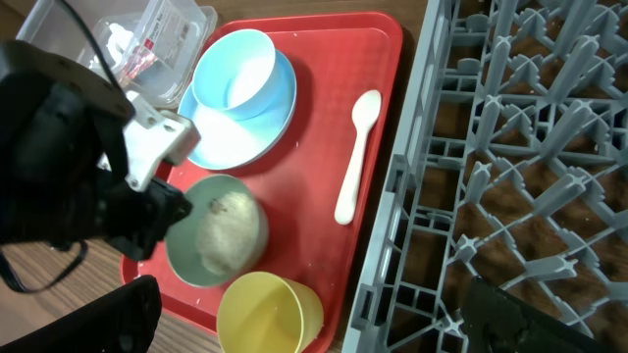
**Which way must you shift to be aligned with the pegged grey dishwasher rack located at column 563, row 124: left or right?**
right

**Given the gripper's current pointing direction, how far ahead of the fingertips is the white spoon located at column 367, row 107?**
283 millimetres

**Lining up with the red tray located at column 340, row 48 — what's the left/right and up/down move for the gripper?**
35 millimetres right, 51 millimetres up

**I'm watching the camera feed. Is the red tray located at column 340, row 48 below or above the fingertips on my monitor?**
above

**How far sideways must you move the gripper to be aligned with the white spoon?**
61 millimetres right

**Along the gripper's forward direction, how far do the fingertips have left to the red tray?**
362 millimetres

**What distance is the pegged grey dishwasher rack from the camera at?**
224 millimetres

